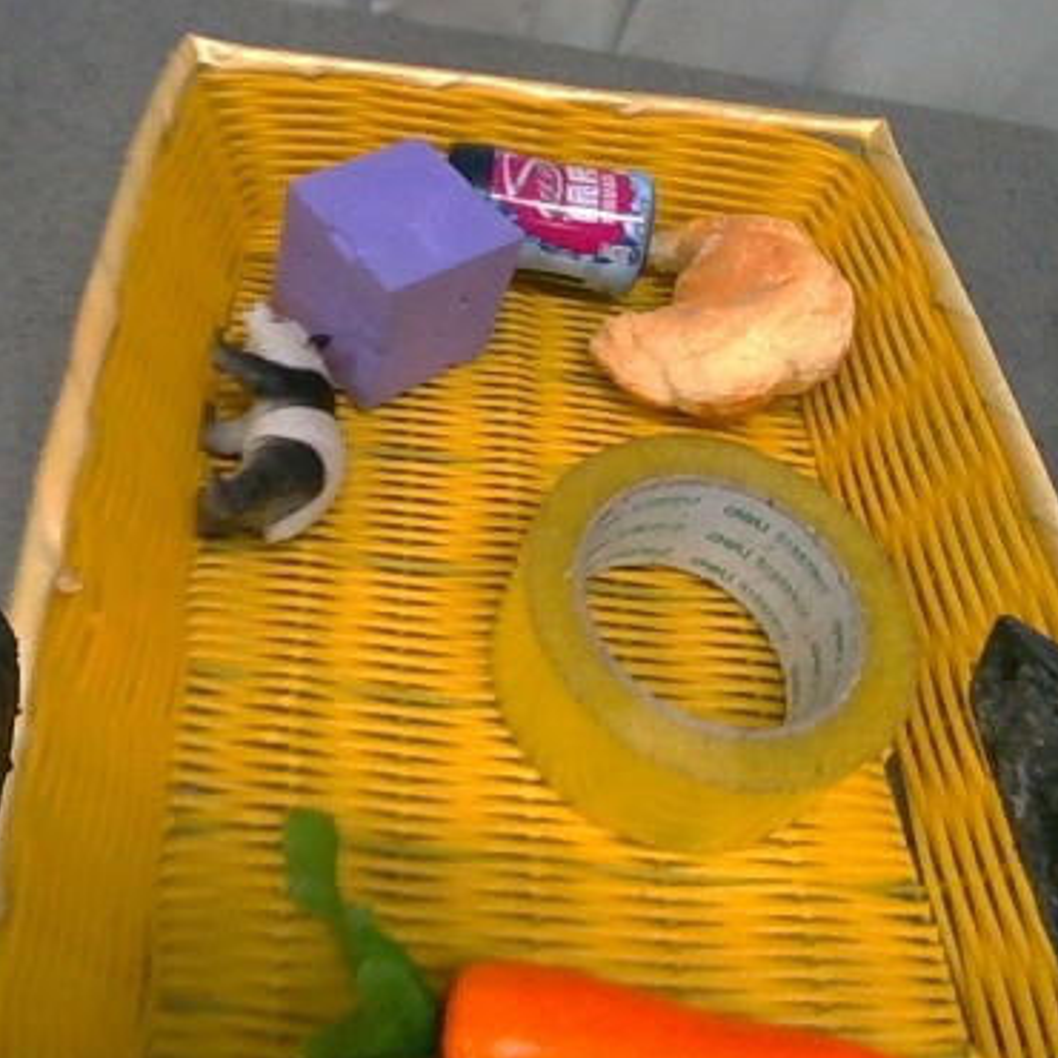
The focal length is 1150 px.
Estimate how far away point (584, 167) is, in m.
0.425
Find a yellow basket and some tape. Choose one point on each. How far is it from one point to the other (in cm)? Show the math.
Yellow basket: pixel (218, 687), depth ≈ 32.8 cm
Tape: pixel (707, 507), depth ≈ 34.4 cm
Difference in the image plane ≈ 15.4 cm
Depth difference = 34.4 - 32.8 = 1.6 cm
Distance = √(difference in the image plane² + depth difference²) = √(15.4² + 1.6²) = 15.5 cm
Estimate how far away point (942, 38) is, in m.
0.561
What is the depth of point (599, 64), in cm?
57.0
